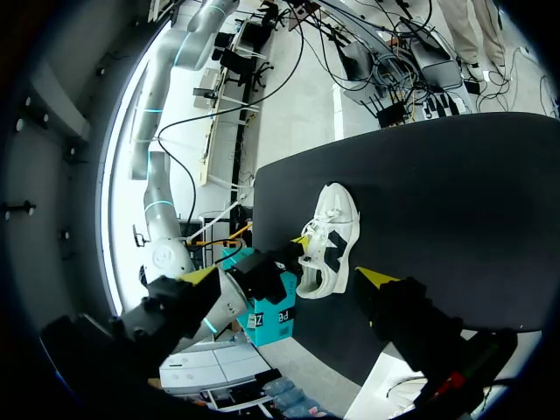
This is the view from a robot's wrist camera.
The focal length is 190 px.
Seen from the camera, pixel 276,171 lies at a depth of 74 cm.
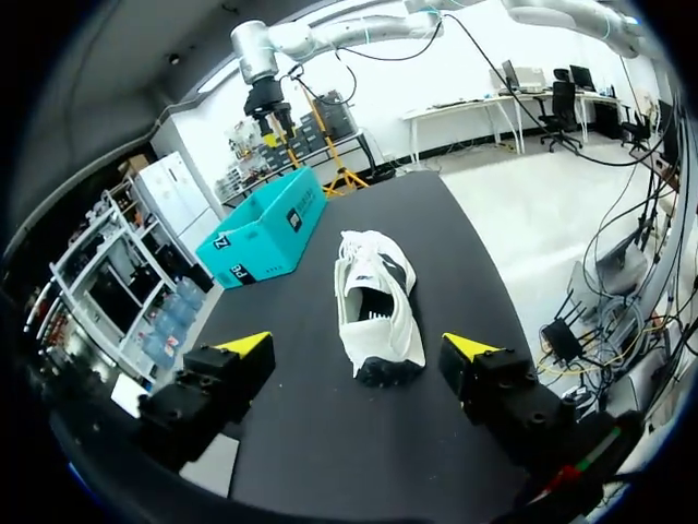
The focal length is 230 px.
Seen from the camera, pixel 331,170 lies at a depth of 320 cm.
